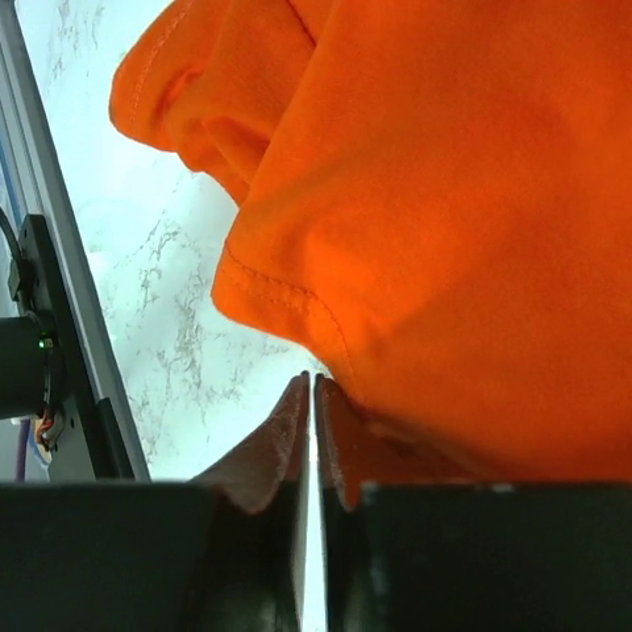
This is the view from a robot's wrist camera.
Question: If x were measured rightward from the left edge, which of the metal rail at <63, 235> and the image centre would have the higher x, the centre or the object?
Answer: the centre

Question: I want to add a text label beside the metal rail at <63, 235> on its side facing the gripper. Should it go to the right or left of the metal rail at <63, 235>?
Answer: right

